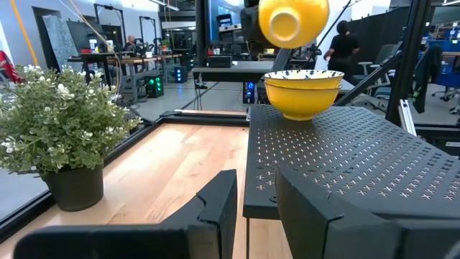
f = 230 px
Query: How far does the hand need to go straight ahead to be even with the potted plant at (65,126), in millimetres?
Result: 176 mm
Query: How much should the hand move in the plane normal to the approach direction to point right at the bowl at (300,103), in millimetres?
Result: right: 96 mm; down: 28 mm
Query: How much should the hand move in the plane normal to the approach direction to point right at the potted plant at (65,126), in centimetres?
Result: left: 22.0 cm; down: 3.7 cm
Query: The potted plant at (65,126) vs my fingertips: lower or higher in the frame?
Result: higher
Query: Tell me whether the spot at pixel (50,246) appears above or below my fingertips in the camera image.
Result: below
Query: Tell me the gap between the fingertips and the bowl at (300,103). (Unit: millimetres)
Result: 279 mm
